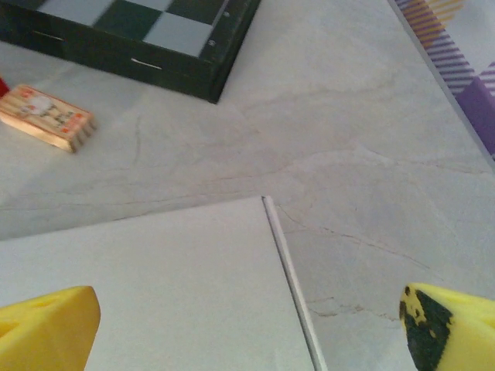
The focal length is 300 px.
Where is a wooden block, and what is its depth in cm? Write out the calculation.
Position in the image: (48, 117)
Edge pixels: (37, 137), (54, 97)
Apparent size = √((54 - 37)² + (137 - 97)²) = 43 px
Physical size ≈ 3.1 cm
Depth = focal length · physical size / apparent size = 300 · 3.1 / 43 = 21.6 cm
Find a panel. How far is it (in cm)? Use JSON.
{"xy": [155, 286], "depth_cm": 16.0}
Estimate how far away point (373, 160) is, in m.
0.247
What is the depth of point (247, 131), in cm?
24.3
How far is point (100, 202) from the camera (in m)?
0.197
